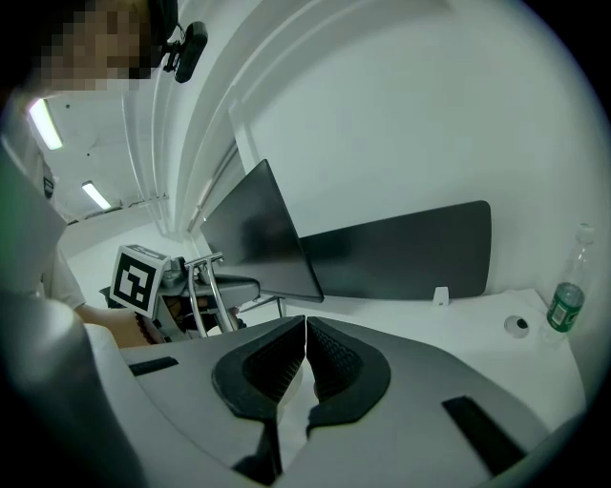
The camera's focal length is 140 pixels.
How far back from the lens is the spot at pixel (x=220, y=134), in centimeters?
73cm
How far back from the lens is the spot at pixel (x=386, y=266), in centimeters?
35cm
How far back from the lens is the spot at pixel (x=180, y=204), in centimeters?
177cm
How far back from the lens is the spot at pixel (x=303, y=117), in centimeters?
39cm
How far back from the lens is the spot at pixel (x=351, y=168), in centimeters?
37cm
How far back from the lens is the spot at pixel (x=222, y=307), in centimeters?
12cm
